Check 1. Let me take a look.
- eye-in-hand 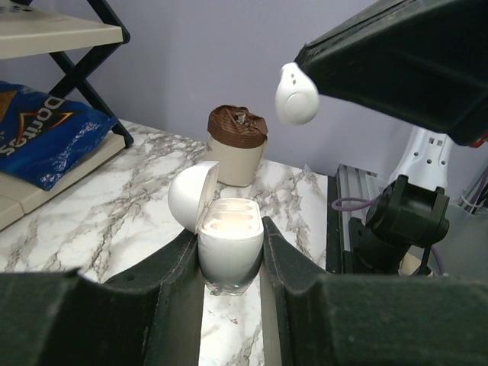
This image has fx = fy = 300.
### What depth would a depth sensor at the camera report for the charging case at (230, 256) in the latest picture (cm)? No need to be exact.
It's about 10 cm away.

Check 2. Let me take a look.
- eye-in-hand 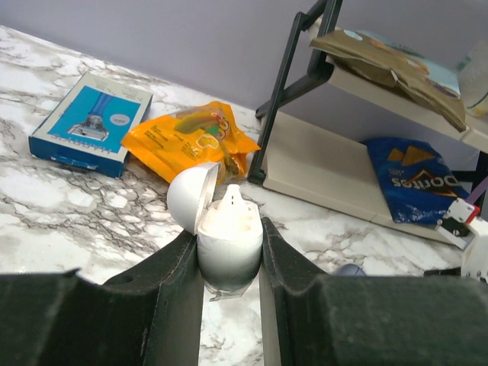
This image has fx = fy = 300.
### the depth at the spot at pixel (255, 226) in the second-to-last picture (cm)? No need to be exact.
The spot at pixel (255, 226) in the second-to-last picture sits about 11 cm away.

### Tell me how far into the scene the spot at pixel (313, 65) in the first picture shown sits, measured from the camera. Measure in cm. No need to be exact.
Close to 11 cm.

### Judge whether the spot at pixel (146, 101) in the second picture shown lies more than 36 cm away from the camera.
yep

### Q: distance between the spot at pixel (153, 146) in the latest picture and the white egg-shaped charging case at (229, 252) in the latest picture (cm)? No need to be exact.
Roughly 35 cm in a straight line.

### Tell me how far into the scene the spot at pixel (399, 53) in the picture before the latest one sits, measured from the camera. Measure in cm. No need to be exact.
11 cm.

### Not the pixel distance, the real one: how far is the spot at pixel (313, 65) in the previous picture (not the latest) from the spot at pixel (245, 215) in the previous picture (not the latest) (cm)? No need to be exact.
Around 6 cm, point to point.

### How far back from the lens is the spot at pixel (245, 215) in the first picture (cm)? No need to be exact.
About 12 cm from the camera.

